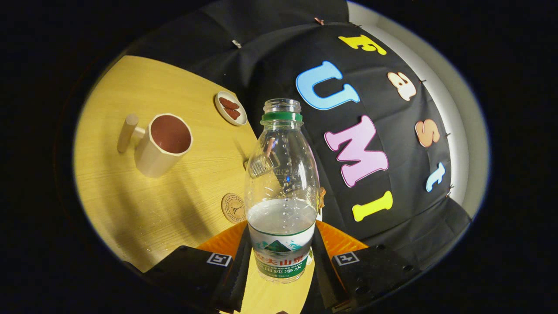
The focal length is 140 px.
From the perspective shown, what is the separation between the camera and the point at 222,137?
1.691 ft

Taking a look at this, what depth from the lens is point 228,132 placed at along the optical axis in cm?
56.2

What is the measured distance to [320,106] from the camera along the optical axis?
660mm

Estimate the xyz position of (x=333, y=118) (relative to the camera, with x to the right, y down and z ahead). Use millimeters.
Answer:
(253, -255, 657)

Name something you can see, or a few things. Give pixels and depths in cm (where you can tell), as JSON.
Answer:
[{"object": "small white dish", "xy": [231, 108], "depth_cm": 63.5}, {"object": "clear plastic bottle", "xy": [282, 174]}, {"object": "round wooden coaster", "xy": [234, 209], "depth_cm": 35.7}, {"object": "wooden table", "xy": [144, 218]}, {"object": "beige faceted cup", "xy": [163, 146]}]

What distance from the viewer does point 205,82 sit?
550mm

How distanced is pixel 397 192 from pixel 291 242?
2.911 ft

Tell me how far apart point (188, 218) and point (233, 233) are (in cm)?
20.5

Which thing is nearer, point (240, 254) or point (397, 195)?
point (240, 254)

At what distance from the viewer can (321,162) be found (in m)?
0.71

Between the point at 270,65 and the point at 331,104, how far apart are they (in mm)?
466

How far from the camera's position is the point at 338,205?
73.5 cm

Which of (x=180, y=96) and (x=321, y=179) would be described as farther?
(x=321, y=179)

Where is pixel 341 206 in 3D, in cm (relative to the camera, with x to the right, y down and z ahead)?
(33.4, 28.9, 73.3)

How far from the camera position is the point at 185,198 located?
0.26m

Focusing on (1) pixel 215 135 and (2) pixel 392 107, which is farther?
(2) pixel 392 107

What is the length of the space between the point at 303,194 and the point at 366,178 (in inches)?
28.55

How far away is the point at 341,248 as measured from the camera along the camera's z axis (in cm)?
8.2
